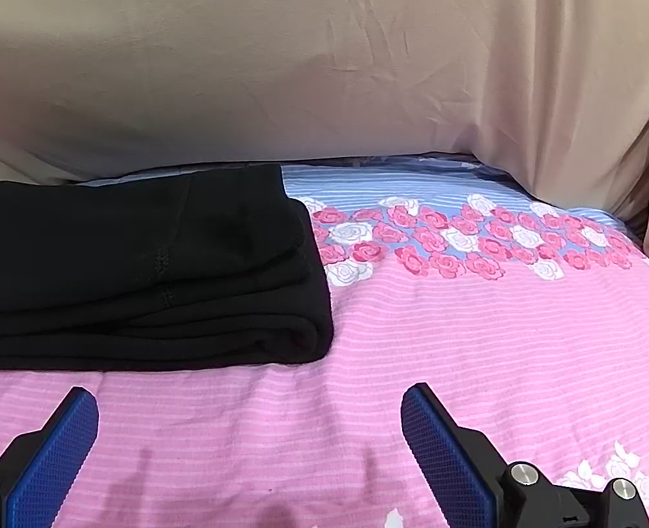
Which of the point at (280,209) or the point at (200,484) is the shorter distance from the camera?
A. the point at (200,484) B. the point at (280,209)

A

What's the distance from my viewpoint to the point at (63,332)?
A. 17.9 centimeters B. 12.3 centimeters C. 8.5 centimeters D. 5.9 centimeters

A

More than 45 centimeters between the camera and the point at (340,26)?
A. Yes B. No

B

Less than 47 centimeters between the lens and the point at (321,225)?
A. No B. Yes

B

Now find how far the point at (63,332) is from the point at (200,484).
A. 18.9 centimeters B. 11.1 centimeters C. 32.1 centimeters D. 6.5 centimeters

B

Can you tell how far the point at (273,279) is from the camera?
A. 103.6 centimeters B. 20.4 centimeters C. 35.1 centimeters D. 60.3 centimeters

B

